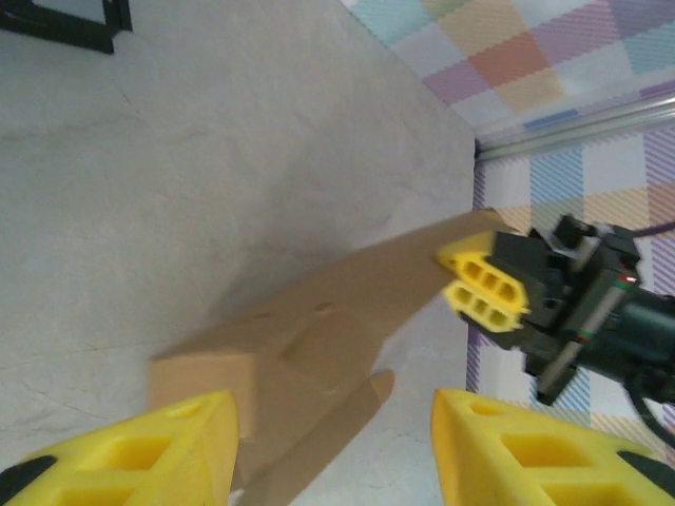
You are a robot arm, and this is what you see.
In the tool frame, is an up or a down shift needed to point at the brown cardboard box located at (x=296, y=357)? down
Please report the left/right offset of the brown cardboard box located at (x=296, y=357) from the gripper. left 1.7 centimeters
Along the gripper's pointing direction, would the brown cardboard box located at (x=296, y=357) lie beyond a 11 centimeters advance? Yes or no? no
